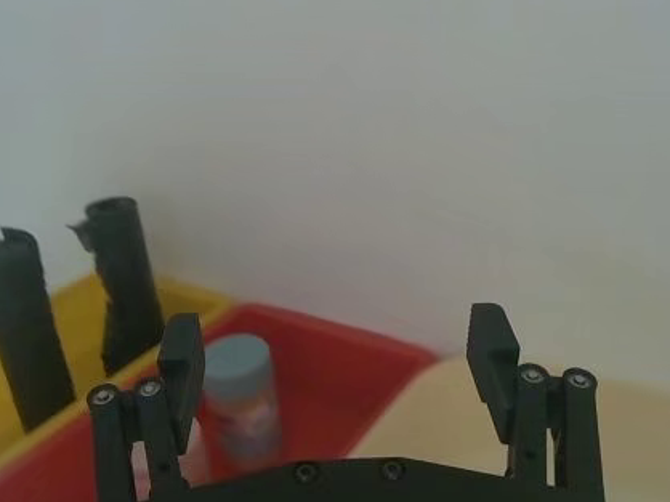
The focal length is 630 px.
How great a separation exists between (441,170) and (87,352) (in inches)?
14.78

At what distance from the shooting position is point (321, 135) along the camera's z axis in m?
0.421

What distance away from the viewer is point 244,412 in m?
0.417

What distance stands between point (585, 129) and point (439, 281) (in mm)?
136

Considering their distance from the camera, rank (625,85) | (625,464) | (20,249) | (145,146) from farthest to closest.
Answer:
1. (145,146)
2. (20,249)
3. (625,464)
4. (625,85)

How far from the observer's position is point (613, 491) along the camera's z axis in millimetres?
382

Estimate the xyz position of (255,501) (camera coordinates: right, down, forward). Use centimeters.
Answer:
(-1.4, 4.4, 11.3)

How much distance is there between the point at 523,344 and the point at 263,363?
164 millimetres

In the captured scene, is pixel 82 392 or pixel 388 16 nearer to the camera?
pixel 388 16

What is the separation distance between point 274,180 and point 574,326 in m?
0.224

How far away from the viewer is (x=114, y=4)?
0.478 m

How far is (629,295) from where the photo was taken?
0.346m

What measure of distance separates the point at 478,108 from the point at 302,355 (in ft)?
0.772

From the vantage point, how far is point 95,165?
0.575 m

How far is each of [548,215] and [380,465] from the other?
266 millimetres

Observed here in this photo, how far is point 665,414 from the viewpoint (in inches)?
13.83

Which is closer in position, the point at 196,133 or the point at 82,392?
the point at 196,133

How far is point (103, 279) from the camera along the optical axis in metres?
0.493

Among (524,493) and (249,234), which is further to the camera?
(249,234)

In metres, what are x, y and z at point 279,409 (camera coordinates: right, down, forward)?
(-0.043, 0.121, 0.492)

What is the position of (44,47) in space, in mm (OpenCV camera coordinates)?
(-264, -185, 548)

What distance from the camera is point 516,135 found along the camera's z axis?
0.346m

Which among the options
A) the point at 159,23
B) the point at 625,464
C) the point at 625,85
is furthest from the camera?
the point at 159,23
